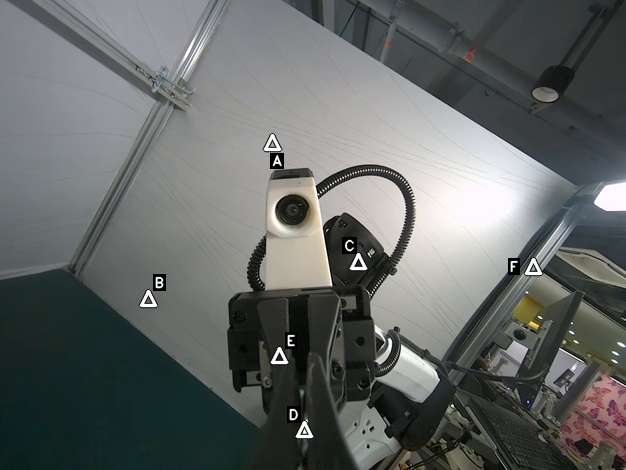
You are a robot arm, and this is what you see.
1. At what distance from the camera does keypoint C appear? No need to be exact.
26 cm.
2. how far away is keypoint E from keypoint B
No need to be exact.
81 cm.
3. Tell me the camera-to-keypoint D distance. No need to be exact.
7 cm.
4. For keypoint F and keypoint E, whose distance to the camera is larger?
Keypoint F.
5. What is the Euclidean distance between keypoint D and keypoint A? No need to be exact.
72 cm.
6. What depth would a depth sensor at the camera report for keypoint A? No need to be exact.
72 cm.
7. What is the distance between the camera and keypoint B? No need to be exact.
78 cm.
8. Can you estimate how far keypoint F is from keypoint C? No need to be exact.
63 cm.
